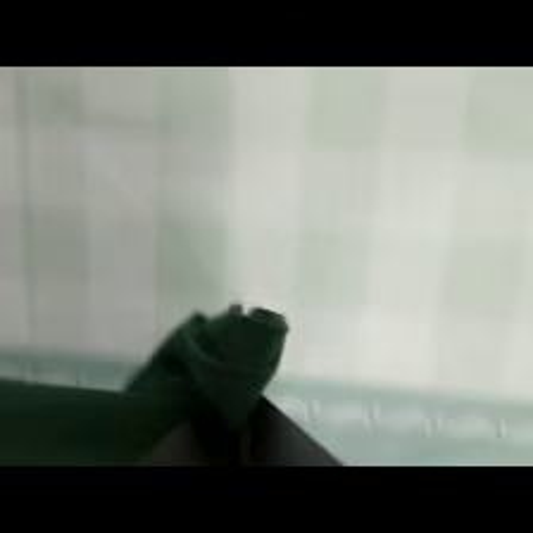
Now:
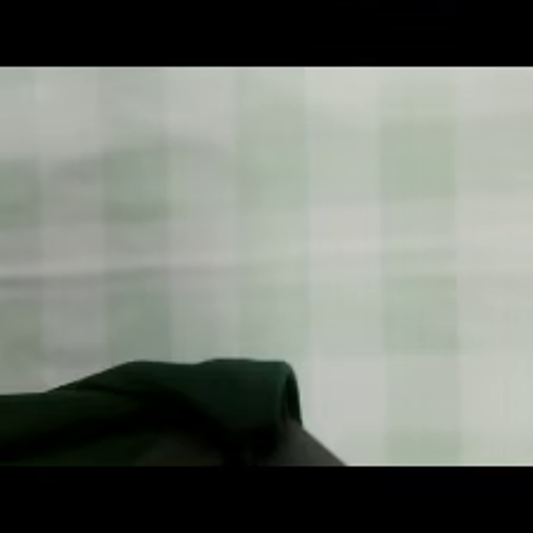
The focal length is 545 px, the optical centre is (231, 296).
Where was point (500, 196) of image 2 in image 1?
out of view
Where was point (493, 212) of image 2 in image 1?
out of view
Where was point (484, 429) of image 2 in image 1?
[517, 254]
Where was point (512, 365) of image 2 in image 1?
out of view
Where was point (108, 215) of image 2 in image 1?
out of view
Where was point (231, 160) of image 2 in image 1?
out of view
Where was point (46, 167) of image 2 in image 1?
out of view
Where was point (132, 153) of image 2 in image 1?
out of view
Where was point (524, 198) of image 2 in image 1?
out of view
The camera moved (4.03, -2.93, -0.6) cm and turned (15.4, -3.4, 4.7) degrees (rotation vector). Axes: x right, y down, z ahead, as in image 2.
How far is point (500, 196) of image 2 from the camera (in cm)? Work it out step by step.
In image 1: out of view, so can't triangulate
Depth by eye ≈ 29.4 cm
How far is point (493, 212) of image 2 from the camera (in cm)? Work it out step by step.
In image 1: out of view, so can't triangulate
Depth by eye ≈ 29.5 cm
